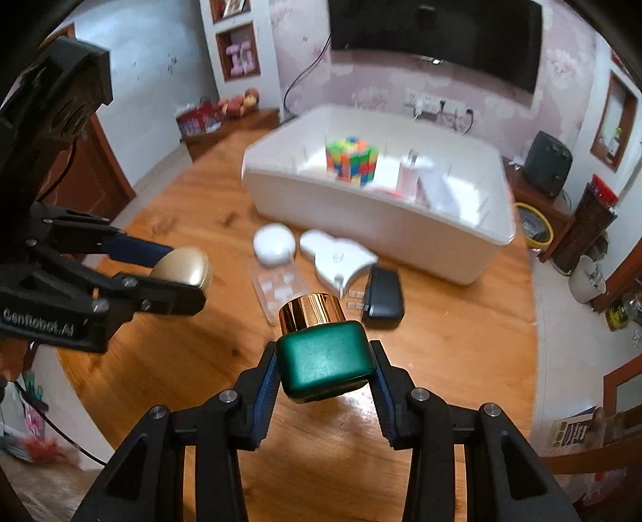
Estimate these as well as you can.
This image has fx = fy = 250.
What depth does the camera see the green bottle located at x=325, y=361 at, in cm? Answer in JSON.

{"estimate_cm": 8.7}

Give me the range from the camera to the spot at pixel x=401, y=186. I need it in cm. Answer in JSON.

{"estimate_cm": 31.8}

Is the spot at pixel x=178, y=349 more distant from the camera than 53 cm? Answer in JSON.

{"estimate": false}

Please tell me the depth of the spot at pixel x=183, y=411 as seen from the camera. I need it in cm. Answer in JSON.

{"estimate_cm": 6.9}

